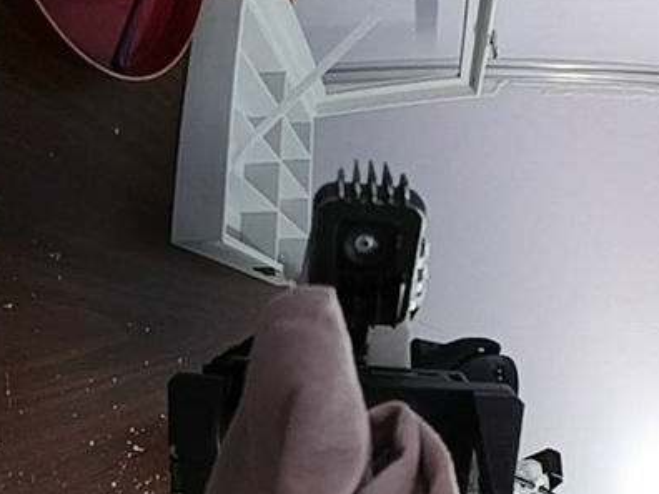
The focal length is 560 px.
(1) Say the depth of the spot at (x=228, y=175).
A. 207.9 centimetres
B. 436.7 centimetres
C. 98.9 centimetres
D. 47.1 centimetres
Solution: D.
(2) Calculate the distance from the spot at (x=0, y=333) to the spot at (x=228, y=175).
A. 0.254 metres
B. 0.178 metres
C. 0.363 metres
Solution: A.
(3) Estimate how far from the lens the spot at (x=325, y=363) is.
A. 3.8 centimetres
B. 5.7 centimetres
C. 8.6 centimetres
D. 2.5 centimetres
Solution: C.
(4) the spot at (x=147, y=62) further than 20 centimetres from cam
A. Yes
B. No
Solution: A.
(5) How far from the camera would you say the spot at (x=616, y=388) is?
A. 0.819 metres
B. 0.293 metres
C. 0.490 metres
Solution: A.
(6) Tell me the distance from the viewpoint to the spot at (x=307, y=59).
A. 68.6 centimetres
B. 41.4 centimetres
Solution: A.
